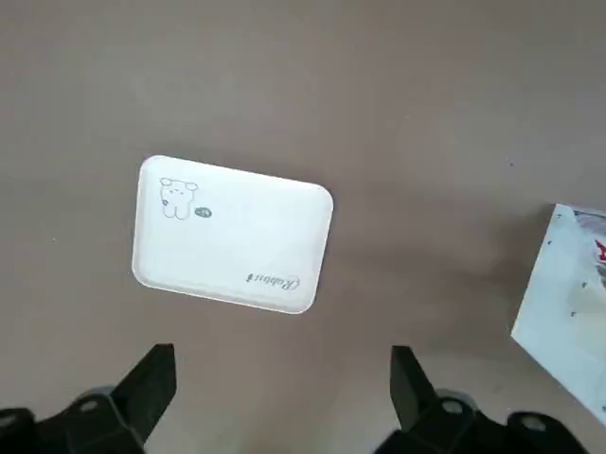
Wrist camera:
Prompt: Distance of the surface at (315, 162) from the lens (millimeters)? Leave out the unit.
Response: 573

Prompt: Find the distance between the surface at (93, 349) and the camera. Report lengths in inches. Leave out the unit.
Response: 25.9

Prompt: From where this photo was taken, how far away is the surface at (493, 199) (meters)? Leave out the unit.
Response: 0.578

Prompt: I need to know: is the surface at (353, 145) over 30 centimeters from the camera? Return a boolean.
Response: true

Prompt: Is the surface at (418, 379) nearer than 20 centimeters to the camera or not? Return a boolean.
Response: true

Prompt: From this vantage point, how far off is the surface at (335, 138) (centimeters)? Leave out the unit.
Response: 56.4

